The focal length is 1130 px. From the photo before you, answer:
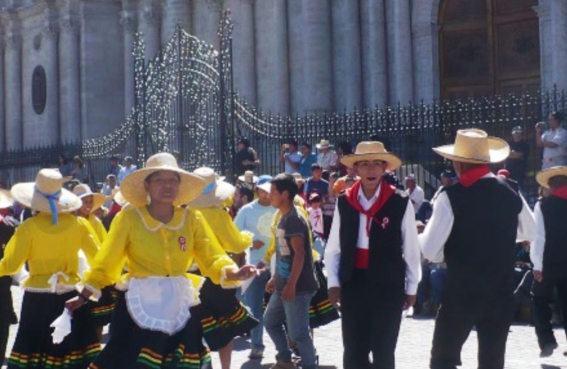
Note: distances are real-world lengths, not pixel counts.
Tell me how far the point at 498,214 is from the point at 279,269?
2864 mm

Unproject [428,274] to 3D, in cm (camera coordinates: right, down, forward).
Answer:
(174, 108, 1373)

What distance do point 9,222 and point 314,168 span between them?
7.03 metres

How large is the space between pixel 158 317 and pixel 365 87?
17919mm

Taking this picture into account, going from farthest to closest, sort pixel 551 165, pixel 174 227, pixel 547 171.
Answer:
pixel 551 165
pixel 547 171
pixel 174 227

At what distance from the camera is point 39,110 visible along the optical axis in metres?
35.2

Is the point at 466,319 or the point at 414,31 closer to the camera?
the point at 466,319

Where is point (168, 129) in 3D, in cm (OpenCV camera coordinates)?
(-249, -119, 2425)

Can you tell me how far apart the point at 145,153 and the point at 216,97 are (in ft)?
8.83

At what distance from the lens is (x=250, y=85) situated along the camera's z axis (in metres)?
27.2

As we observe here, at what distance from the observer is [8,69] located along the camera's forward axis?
36.7 m

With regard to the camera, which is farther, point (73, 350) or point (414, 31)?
point (414, 31)

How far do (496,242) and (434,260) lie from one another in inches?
14.9

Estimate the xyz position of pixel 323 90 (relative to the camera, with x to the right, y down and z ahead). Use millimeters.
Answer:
(866, -2028, 24440)

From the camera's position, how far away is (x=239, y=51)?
2733 cm

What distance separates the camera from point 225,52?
74.2 ft

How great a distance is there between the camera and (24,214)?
51.6 ft

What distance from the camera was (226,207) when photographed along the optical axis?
11.8 m

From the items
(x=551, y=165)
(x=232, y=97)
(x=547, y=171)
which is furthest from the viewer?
(x=232, y=97)

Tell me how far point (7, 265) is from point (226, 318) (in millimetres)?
1589

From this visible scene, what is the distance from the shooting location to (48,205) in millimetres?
7844

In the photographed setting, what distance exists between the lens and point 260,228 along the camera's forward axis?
1012 centimetres

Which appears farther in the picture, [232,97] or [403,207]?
[232,97]
